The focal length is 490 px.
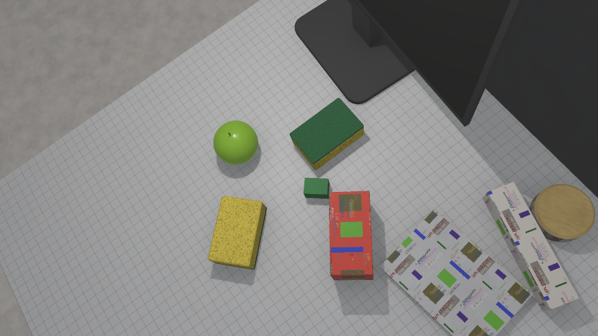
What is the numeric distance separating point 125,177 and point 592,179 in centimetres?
110.4

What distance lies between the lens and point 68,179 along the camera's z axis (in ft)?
2.985

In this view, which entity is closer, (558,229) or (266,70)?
(558,229)

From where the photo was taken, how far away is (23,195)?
0.914 m

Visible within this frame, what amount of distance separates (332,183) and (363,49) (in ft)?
0.848

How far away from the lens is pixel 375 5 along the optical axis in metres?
0.728

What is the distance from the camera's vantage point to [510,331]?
0.720 metres

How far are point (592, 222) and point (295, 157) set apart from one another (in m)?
0.468

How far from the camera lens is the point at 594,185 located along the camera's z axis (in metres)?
1.235

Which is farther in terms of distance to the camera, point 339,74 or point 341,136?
point 339,74

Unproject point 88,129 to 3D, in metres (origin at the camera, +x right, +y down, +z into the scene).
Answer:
(-0.404, -0.074, 0.938)

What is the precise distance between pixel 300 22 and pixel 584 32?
1.801 feet

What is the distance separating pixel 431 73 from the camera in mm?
691

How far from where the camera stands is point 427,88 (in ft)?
2.830

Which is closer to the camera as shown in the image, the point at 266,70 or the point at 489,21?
the point at 489,21

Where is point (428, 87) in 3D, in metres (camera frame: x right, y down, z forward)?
(0.228, -0.142, 0.863)

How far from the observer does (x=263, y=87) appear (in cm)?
91.1

